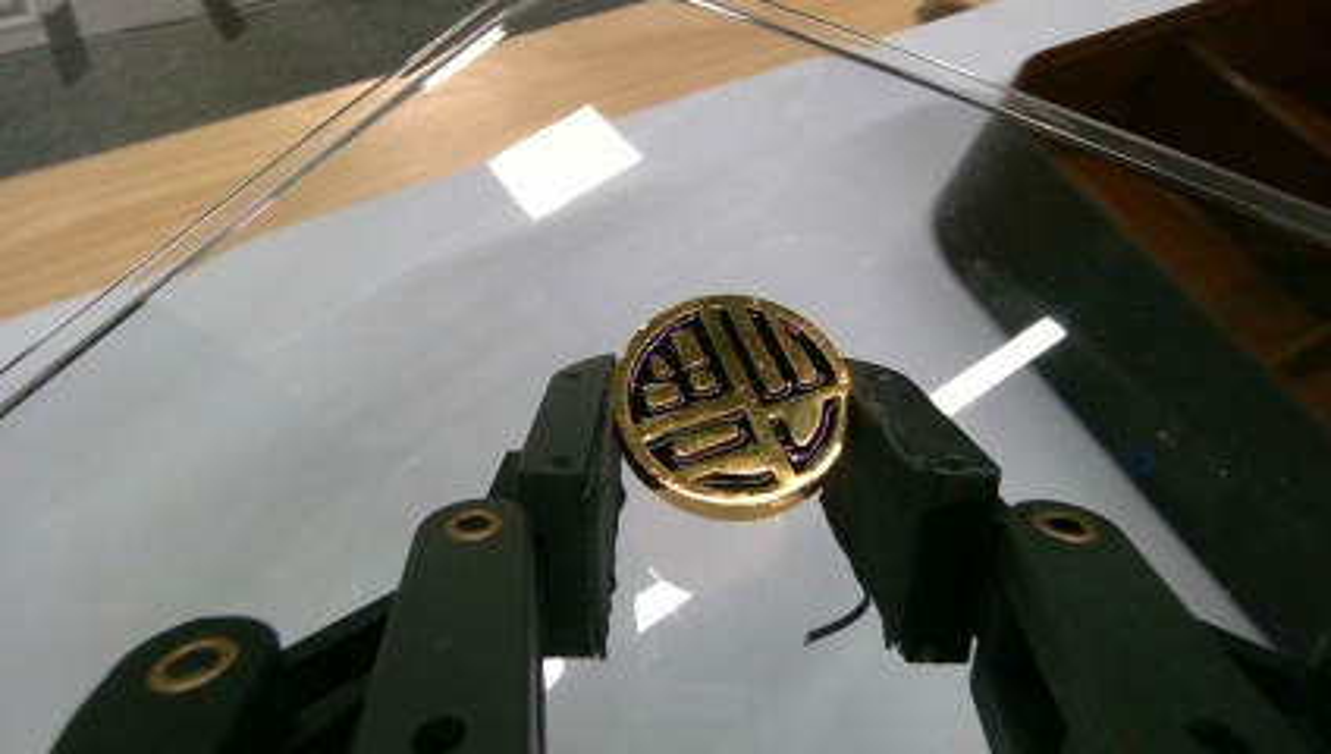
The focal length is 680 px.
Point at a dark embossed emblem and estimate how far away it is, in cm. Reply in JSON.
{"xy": [729, 406], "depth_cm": 9.2}
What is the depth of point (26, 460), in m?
0.199
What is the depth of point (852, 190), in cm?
28.9
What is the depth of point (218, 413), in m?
0.212
